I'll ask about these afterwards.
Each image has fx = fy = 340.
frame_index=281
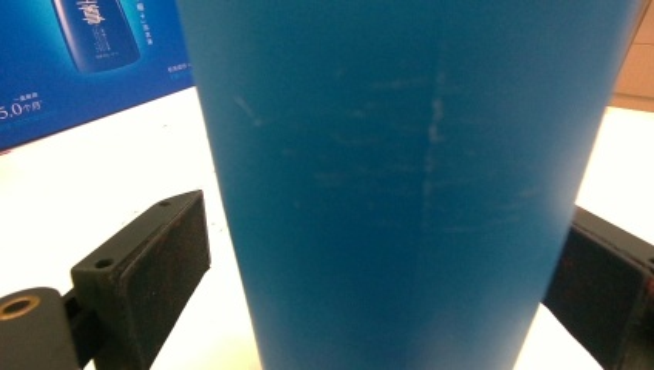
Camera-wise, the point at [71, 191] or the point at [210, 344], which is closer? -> point at [210, 344]
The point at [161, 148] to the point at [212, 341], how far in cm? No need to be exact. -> 21
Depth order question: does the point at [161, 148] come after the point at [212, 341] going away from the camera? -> yes
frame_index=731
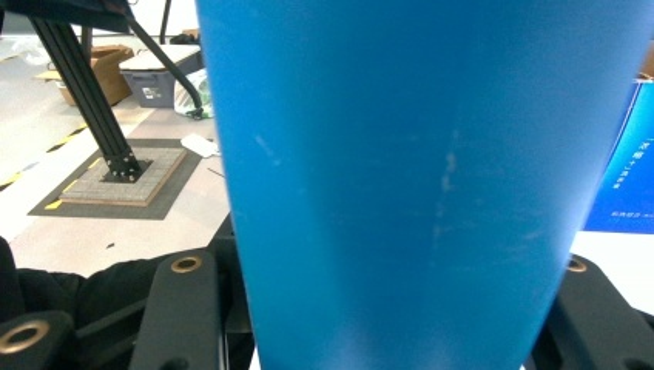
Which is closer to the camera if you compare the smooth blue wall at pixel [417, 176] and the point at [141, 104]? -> smooth blue wall at pixel [417, 176]
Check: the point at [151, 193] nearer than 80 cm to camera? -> no
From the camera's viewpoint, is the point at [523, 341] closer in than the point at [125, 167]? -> yes
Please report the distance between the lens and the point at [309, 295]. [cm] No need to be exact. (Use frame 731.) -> 5
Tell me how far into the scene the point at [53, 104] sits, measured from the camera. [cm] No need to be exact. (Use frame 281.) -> 32
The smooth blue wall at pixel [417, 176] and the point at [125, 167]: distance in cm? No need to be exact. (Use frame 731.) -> 194
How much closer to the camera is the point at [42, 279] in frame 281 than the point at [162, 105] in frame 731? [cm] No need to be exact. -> 226
